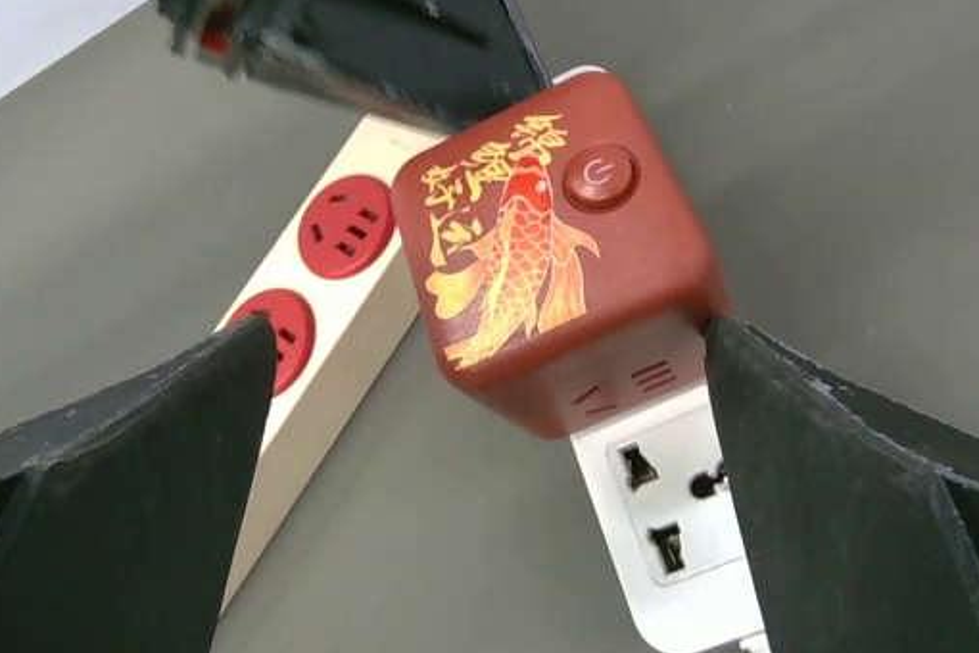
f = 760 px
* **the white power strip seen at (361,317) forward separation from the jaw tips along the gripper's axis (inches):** 2
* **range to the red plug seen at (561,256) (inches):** 5
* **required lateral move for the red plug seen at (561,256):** right
